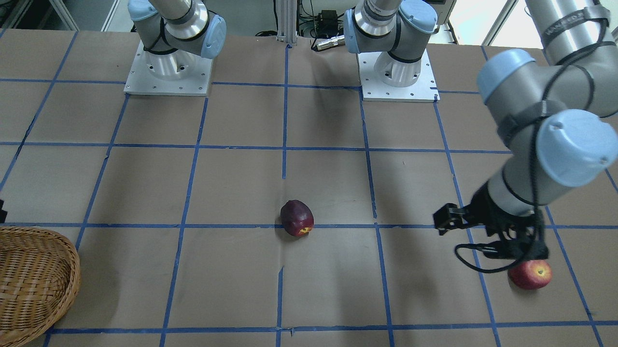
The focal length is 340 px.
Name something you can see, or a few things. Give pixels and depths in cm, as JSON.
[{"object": "aluminium frame post", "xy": [287, 9], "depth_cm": 108.8}, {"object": "wicker basket", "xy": [40, 269], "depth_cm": 75.2}]
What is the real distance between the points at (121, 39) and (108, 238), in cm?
73.1
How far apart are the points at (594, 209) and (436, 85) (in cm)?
56.6
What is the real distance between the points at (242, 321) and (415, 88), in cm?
85.9
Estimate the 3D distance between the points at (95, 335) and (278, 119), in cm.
69.8
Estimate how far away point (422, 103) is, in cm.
108.6
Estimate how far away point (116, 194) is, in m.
0.87
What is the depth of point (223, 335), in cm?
72.1
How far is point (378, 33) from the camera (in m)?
0.89
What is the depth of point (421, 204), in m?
0.90
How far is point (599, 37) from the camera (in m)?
0.45
